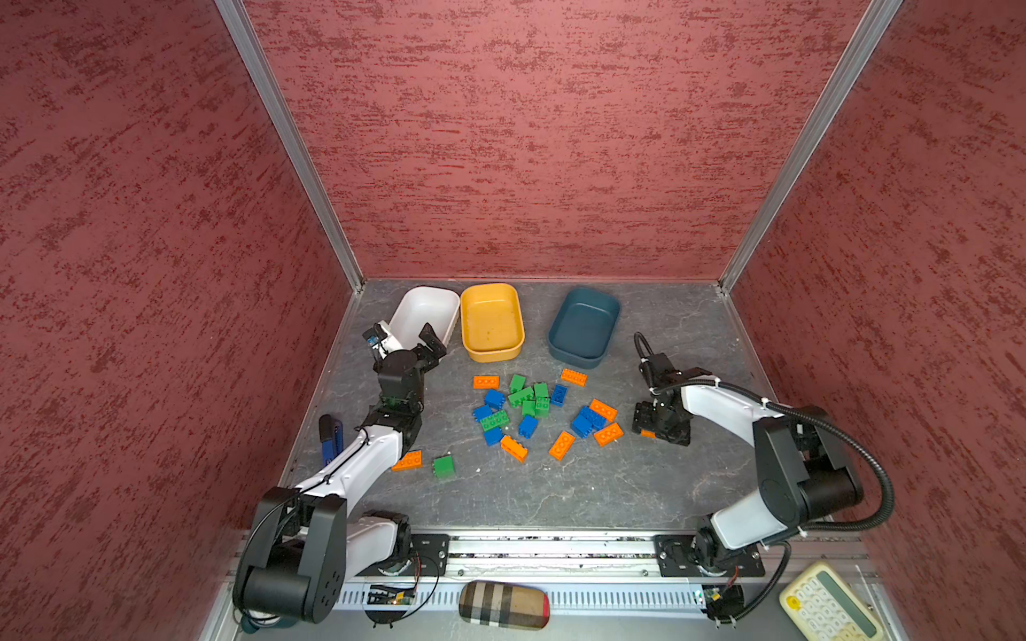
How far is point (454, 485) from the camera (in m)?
0.845
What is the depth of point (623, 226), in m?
1.109
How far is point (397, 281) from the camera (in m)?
1.247
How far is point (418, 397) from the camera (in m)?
0.700
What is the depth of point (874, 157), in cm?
75.9
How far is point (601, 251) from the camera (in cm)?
118.3
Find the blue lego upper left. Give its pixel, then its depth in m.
(494, 398), 0.959 m
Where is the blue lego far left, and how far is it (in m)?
(482, 412), 0.940 m
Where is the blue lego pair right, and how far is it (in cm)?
(587, 421), 91.3 cm
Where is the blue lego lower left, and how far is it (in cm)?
(491, 438), 90.9 cm
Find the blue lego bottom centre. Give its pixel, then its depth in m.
(527, 425), 0.931 m
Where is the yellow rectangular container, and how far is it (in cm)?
(491, 330), 110.6 cm
